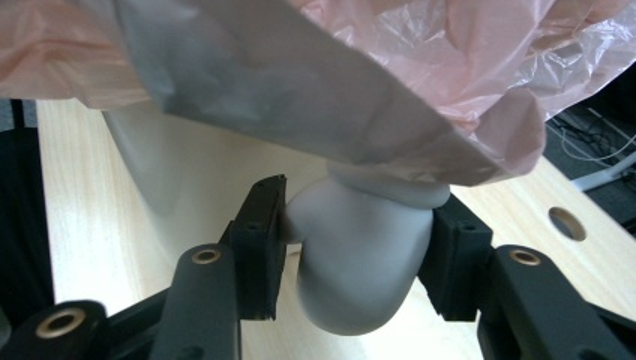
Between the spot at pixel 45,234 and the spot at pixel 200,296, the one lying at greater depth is the spot at pixel 45,234.
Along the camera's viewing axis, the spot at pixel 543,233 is 15.2 inches out.
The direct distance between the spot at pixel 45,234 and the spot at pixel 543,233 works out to 21.4 inches.
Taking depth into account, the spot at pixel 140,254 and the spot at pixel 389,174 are 9.7 inches apart.
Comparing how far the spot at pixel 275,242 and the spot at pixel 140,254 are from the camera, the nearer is the spot at pixel 275,242.
